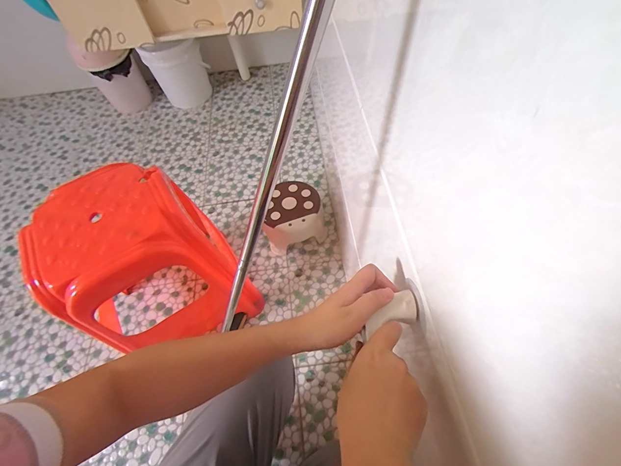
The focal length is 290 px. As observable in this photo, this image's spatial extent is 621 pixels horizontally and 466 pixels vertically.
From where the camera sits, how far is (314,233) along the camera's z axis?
909 millimetres

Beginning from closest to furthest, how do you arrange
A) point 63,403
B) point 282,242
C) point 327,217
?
point 63,403 → point 282,242 → point 327,217

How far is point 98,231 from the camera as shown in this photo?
0.517m

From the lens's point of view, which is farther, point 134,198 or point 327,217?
point 327,217

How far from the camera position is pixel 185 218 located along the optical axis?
0.569 meters

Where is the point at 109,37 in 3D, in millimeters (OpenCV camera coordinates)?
(-674, -656, 962)

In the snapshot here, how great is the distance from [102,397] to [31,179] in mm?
1444

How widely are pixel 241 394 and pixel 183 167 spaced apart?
1006 millimetres

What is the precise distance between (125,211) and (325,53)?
1359mm

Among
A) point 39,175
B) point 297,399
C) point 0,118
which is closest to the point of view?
point 297,399

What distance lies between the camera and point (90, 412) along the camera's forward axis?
261mm

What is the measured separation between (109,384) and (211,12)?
47.82 inches

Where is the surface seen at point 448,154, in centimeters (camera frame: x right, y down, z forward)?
(55.5, -31.7, 115.6)

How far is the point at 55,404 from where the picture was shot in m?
0.249

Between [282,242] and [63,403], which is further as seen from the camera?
[282,242]

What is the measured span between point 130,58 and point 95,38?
23.8 cm

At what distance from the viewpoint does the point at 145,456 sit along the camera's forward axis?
0.709 metres

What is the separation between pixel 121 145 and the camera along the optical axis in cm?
132.3

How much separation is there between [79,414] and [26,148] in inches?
65.16

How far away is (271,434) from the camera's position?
19.79 inches

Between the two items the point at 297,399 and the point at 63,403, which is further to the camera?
the point at 297,399

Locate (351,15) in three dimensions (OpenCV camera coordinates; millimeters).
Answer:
(159, -841, 1111)

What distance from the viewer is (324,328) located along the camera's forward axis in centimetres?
28.3
